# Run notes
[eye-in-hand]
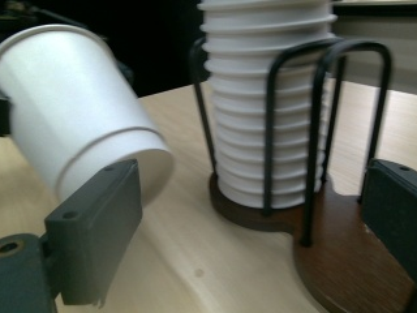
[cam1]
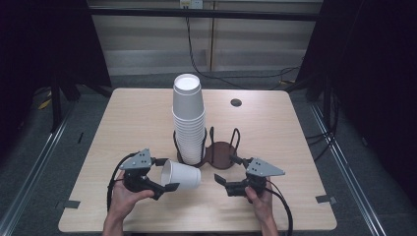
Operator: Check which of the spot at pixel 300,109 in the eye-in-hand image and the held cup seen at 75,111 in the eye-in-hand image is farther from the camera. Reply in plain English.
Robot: Farther: the spot at pixel 300,109 in the eye-in-hand image
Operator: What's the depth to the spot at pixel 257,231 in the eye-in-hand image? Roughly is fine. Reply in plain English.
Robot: It's about 210 mm away.
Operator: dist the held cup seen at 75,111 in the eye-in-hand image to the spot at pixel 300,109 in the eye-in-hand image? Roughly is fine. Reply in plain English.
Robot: I'd say 127 mm.
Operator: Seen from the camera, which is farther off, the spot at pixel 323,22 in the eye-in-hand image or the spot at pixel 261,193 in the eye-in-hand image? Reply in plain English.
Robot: The spot at pixel 261,193 in the eye-in-hand image sits farther back.
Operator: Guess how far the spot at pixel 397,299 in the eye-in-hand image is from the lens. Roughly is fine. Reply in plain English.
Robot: Somewhere near 141 mm.
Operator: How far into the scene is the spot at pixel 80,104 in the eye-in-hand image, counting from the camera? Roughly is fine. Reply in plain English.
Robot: Roughly 143 mm.
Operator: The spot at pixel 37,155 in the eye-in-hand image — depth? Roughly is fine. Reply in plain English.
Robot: Estimated at 148 mm.
